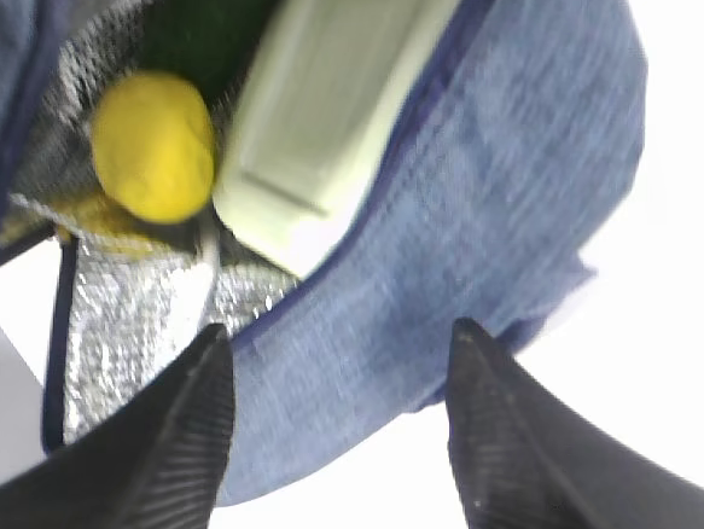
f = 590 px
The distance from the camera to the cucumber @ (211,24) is 23.7 centimetres.
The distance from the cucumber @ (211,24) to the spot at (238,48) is 1.4 centimetres.
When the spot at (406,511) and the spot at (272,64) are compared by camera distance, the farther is the spot at (406,511).
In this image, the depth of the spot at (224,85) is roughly 25.1 centimetres.
